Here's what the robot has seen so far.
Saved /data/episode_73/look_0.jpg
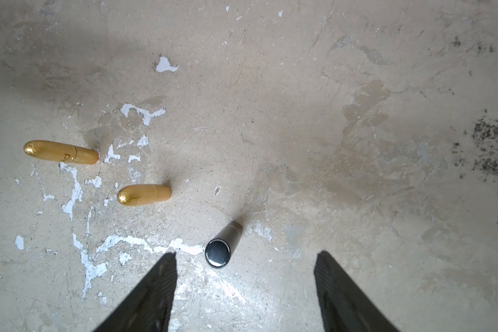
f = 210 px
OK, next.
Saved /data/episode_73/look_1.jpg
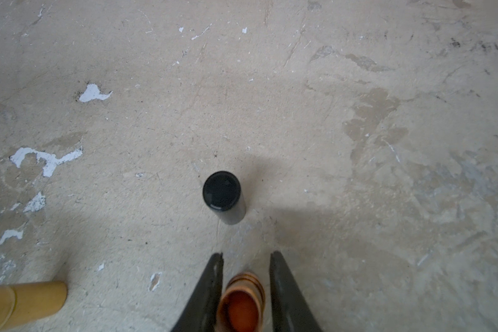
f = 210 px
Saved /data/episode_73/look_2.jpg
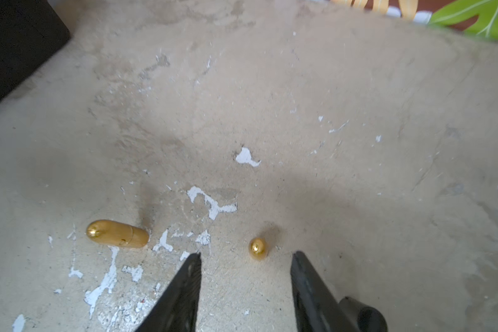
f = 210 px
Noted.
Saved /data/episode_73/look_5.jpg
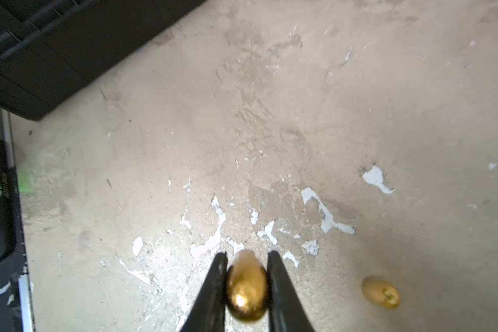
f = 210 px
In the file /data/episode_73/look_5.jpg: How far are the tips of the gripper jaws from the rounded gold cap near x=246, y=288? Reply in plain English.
Straight-line range from the fingertips to the rounded gold cap near x=246, y=288: 0.022 m.
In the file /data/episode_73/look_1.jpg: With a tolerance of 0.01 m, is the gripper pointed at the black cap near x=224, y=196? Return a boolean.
false
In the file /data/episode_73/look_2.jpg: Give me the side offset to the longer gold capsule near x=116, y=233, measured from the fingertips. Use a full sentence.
The side-to-side move that centers the gripper on the longer gold capsule near x=116, y=233 is 0.112 m left.
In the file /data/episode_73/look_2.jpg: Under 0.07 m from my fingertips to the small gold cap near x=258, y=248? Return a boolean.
false
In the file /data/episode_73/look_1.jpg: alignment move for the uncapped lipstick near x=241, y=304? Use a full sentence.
Centering the claw on the uncapped lipstick near x=241, y=304 means moving it 0.002 m left and 0.003 m down.
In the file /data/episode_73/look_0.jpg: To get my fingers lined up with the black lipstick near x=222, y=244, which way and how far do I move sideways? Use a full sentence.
The TCP must translate sideways to align with the black lipstick near x=222, y=244, by 0.017 m left.
